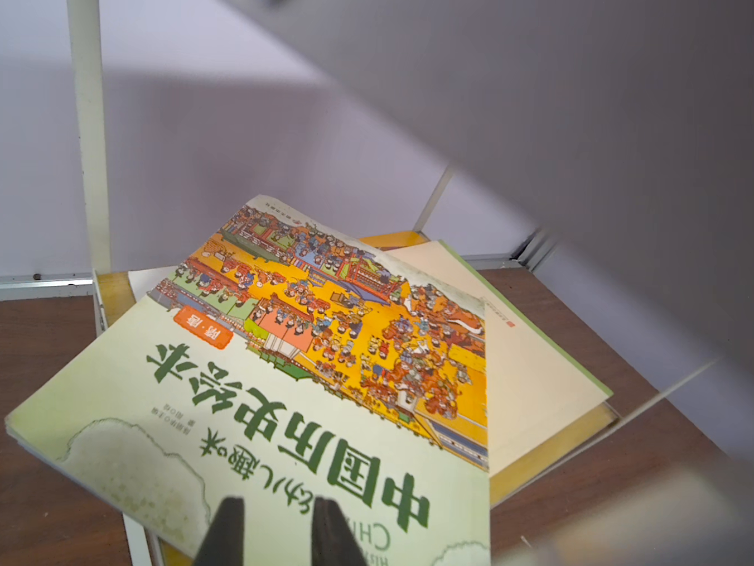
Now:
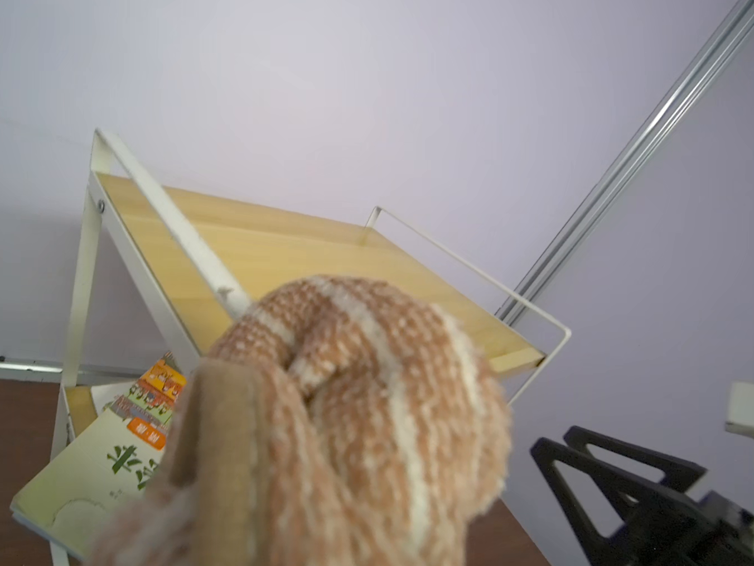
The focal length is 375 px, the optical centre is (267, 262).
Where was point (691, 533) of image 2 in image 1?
moved
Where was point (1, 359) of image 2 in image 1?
[37, 276]
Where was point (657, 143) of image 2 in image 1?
out of view
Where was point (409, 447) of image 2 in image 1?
moved
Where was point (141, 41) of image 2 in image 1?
out of view
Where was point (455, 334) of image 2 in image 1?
moved
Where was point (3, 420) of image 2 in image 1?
[56, 342]
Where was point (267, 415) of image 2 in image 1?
moved
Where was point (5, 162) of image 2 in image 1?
out of view
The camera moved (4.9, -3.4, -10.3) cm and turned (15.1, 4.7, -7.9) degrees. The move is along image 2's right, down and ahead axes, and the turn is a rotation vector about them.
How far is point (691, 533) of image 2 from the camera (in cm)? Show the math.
In image 1: it moved, so can't triangulate
Depth by eye ≈ 21.1 cm
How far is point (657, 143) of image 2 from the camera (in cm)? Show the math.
In image 1: out of view, so can't triangulate
Depth by eye ≈ 61.7 cm
